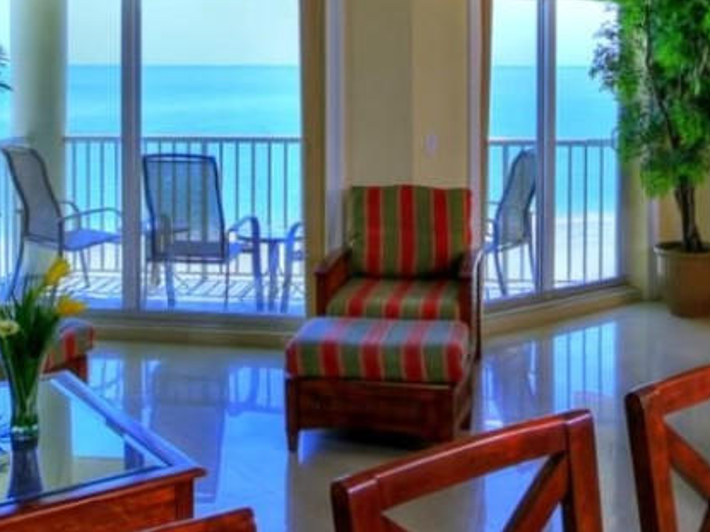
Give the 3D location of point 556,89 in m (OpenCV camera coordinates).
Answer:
(1.21, -1.06, 6.33)

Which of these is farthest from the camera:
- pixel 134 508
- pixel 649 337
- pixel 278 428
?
pixel 649 337

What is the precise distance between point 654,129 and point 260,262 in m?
2.42

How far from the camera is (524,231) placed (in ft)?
20.5

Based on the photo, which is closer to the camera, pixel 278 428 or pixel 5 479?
pixel 5 479

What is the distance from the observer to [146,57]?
589cm

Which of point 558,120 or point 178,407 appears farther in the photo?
point 558,120

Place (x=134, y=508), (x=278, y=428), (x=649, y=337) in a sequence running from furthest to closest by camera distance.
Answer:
(x=649, y=337), (x=278, y=428), (x=134, y=508)

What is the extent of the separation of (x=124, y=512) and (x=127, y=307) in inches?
136

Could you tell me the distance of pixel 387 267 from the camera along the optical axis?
522cm

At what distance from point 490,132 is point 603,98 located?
0.93 metres

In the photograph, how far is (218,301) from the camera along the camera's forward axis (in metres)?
6.13

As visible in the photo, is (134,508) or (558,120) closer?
(134,508)

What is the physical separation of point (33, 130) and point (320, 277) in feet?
7.40

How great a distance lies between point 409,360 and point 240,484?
2.51ft

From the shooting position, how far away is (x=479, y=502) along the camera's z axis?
368 cm

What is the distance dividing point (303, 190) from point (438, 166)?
0.75 metres

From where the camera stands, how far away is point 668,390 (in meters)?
1.54

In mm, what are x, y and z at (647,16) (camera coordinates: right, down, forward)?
(1670, -1425, 5986)

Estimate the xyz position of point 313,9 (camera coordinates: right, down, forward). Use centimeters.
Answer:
(-22, -137, 562)

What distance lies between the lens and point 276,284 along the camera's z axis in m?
6.09

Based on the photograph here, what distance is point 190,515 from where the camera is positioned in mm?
2899

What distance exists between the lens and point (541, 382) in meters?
5.12
